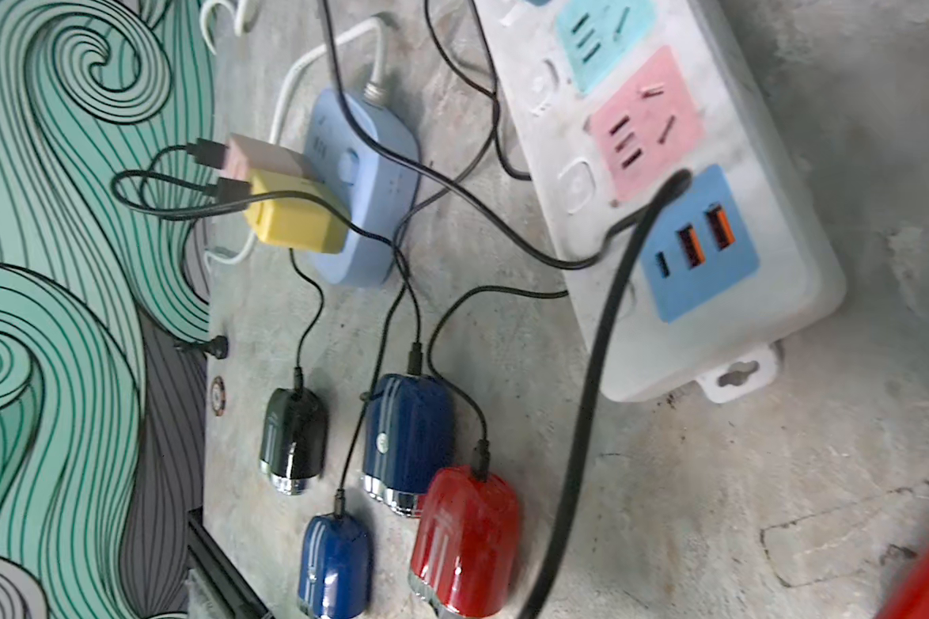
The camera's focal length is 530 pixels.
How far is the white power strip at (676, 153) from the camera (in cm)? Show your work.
Physical size ≈ 7.9 cm
Endpoints: (543, 211), (768, 114)
Size in the image = √((768 − 543)² + (211 − 114)²) = 245 px
Depth = focal length × physical size ÷ size in the image = 530 × 7.9 ÷ 245 = 17.1 cm
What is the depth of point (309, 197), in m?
0.288
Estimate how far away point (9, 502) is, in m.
0.539
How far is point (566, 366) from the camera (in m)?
0.233
